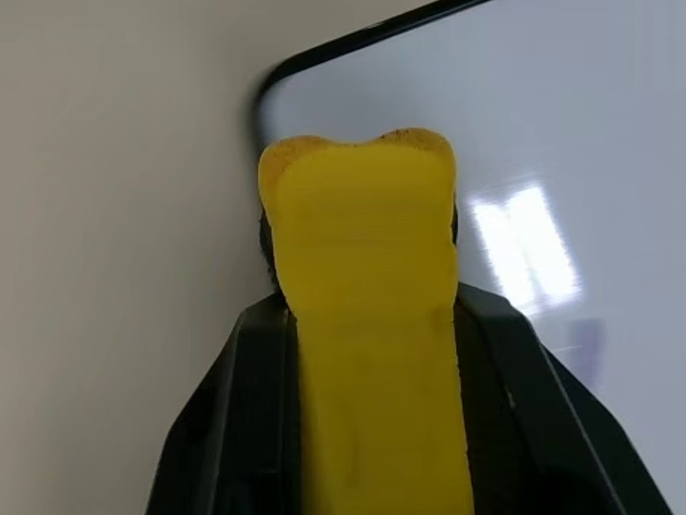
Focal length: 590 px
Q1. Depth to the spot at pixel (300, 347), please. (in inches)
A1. The camera is 3.3 inches from the spot at pixel (300, 347).

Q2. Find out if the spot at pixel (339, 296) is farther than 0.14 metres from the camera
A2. No.

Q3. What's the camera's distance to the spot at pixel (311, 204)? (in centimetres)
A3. Around 8.5 centimetres.

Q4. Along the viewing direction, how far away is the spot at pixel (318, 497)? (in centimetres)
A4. Close to 7.9 centimetres.

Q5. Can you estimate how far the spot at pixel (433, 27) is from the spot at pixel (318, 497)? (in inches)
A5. Around 3.4 inches, point to point.

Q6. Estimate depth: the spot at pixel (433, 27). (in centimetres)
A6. 11.3 centimetres, roughly.

